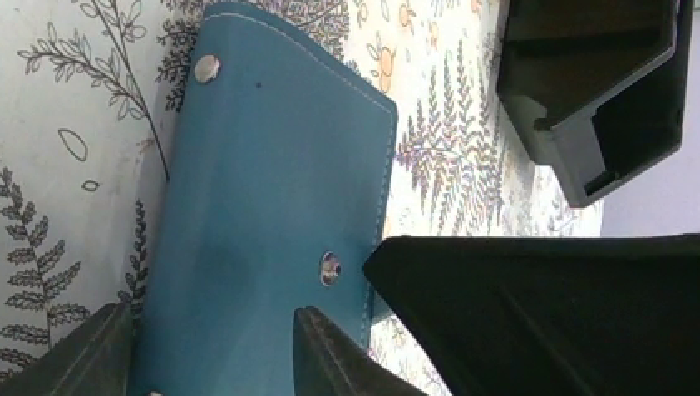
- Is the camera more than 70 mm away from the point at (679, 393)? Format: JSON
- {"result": true}
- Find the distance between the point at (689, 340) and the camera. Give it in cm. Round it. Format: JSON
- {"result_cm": 15}
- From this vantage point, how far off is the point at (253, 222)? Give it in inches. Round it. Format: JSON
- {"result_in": 6}
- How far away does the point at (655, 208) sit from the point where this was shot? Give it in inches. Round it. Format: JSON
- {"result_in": 32}
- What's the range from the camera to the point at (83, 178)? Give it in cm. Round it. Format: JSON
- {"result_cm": 13}
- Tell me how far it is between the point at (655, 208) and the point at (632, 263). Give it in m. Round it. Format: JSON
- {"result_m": 0.70}
